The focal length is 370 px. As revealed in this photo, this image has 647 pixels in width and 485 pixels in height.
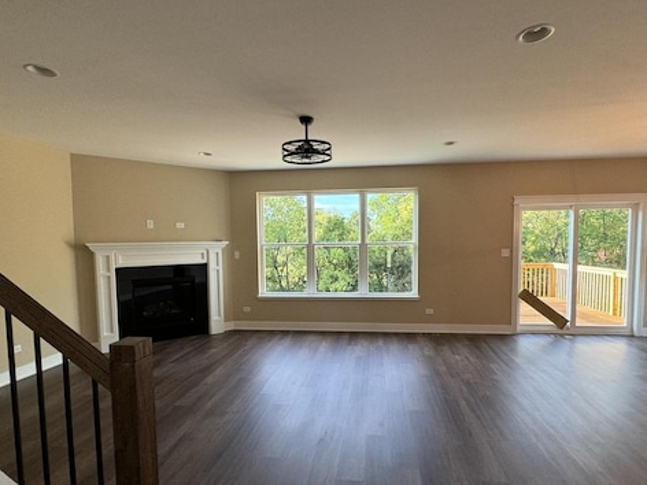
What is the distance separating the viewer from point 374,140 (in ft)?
14.3

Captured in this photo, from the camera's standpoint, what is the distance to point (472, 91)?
2.90 metres

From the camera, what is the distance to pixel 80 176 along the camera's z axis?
5002 mm

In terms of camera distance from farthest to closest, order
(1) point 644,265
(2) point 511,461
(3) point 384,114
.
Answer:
(1) point 644,265
(3) point 384,114
(2) point 511,461

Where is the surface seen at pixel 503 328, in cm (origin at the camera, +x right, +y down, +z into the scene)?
(284, 136, 560)

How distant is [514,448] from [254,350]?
136 inches

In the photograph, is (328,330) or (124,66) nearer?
(124,66)

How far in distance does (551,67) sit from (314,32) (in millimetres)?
1640

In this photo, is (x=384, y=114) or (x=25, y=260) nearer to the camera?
(x=384, y=114)

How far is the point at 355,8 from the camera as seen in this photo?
6.29 ft

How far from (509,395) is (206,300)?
14.9 ft

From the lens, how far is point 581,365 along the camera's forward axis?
4.13 meters

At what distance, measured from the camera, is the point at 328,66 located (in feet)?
8.24

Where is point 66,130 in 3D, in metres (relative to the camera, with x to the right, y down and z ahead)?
(-2.64, -1.13, 3.97)

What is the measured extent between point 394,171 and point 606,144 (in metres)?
2.77

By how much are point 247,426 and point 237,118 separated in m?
2.72

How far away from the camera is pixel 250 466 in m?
2.31

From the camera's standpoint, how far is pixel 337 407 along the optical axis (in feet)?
10.3

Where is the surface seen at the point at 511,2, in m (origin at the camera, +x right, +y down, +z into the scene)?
(0.92, -1.17, 1.84)

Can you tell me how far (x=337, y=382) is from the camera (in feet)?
12.2

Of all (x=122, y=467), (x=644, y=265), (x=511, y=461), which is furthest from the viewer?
(x=644, y=265)

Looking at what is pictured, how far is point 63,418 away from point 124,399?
2.68 metres

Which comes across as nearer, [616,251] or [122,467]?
[122,467]
